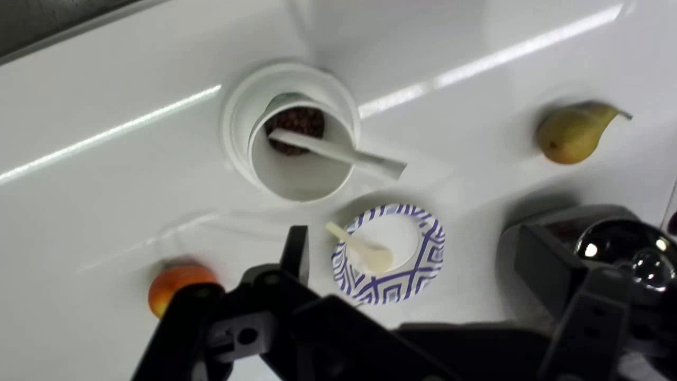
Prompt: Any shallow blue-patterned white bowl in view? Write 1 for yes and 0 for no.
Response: 1

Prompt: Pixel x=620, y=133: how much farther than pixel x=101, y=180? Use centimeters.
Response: 9.0 cm.

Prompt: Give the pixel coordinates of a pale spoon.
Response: x=378, y=259

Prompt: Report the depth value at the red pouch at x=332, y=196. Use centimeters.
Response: Not in view.

